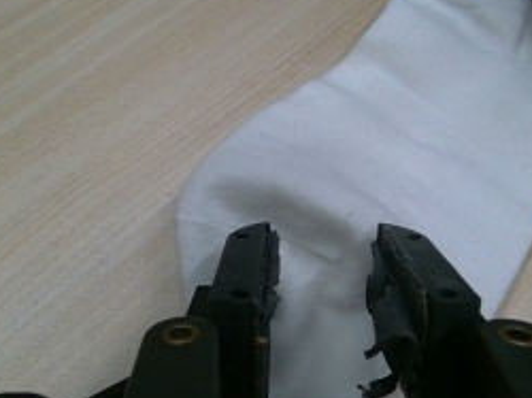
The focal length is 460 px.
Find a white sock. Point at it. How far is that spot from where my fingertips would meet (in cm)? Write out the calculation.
Where the fingertips would meet: at (324, 271), depth ~ 11.4 cm
White sock: at (437, 139), depth ~ 14.4 cm
Forward = object depth - fingertip depth = 14.4 - 11.4 = 3.0 cm
Right of the fingertips ~ 3.8 cm
Down from the fingertips ~ -3.9 cm
Straight-line distance = sqrt(forward**2 + right**2 + down**2) = sqrt(3.0**2 + 3.8**2 + (-3.9)**2) = 6.2 cm
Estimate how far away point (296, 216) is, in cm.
10.4
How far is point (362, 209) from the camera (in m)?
0.111
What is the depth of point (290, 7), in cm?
17.2
